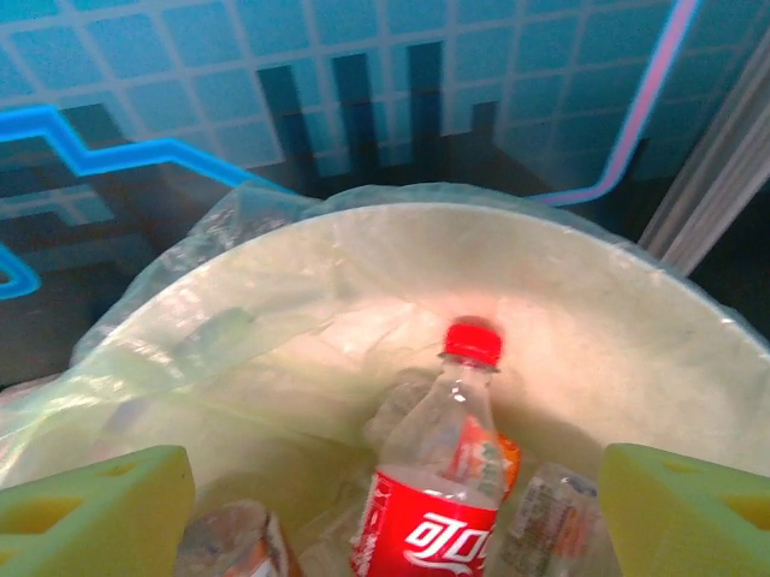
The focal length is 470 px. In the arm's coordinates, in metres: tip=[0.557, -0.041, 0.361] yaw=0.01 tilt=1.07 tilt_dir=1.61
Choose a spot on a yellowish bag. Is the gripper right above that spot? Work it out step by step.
Yellowish bag: pixel (218, 362)
Spot straight below the gripper: (411, 547)
Offset right in the picture: about -0.081 m
Offset up in the picture: about 0.070 m
Picture right, in the arm's axes = (cos(yaw), sin(yaw)) = (cos(0.01), sin(0.01)) = (1.000, 0.010)
Picture up, in the arm's axes = (-sin(yaw), cos(yaw)) = (-0.010, 1.000)
Move = offset right * picture right + offset up * picture up = -0.081 * (1.000, 0.010) + 0.070 * (-0.010, 1.000) = (-0.082, 0.069) m
Goal = tip + move = (0.557, -0.041) + (-0.082, 0.069) = (0.475, 0.028) m
Length of the move = sqrt((-0.082)^2 + 0.069^2) = 0.107 m
Lined up (within 0.02 m)? 0.107 >= 0.02, so no
